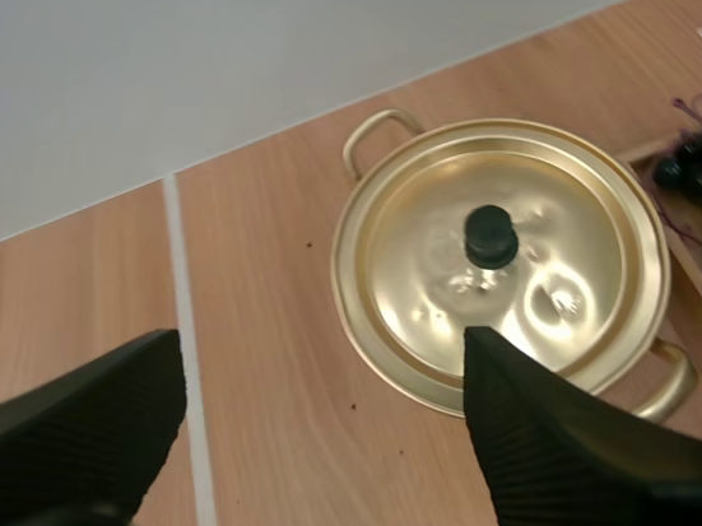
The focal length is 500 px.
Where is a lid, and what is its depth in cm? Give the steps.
Position in the image: (520, 293)
Opposite edges: (334, 290), (662, 236)
Size in pixels = √((662 − 334)² + (290 − 236)²) = 332 px
Real size ≈ 16.5 cm
Depth = focal length × real size / size in pixels = 500 × 16.5 / 332 = 24.8 cm
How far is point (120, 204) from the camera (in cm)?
43.1
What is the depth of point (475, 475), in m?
0.276
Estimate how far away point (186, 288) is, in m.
0.377
